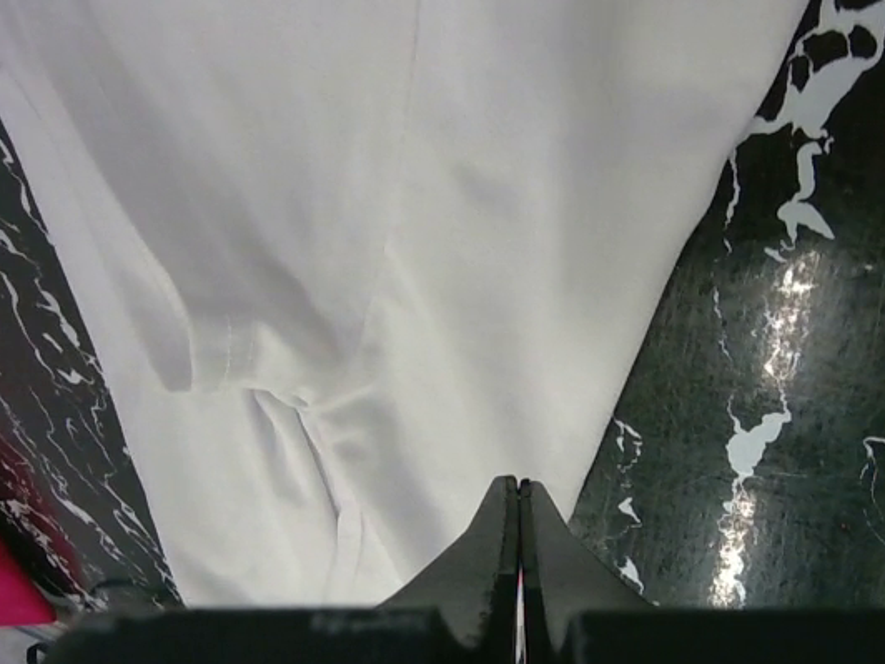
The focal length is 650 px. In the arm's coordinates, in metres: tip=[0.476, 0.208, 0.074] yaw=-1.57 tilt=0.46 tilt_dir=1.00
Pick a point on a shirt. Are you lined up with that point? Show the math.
Shirt: pixel (488, 200)
Where the gripper would land: (592, 371)
Offset right in the picture ≈ -0.032 m
Offset up in the picture ≈ 0.046 m
Picture right, in the arm's axes = (cos(yaw), sin(yaw)) = (cos(-1.57), sin(-1.57)) = (0.001, -1.000)
Picture up, in the arm's axes = (-sin(yaw), cos(yaw)) = (1.000, 0.001)
Move = offset right × picture right + offset up × picture up = -0.032 × (0.001, -1.000) + 0.046 × (1.000, 0.001) = (0.046, 0.032) m
Target = tip + move = (0.476, 0.208) + (0.046, 0.032) = (0.522, 0.240) m
Distance to move = √(0.046² + 0.032²) = 0.056 m
Lined up (within 0.02 m)? 0.056 ≥ 0.02, so no
